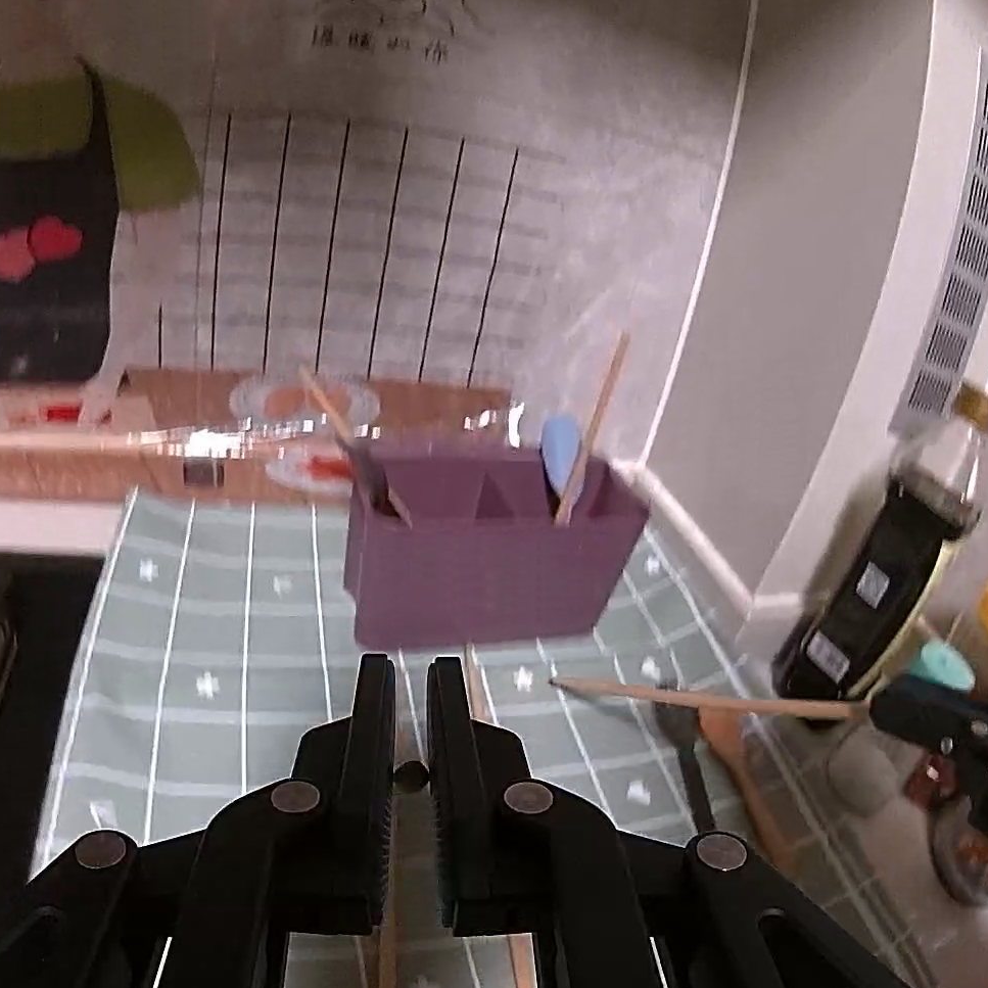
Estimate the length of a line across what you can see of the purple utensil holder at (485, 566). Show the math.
Physical size ~ 12.7 cm
Edges: (495, 454), (495, 642)
Apparent size = 642 - 454 = 188 px
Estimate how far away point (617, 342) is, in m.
0.495
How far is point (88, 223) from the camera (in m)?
0.373
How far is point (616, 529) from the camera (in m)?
0.385
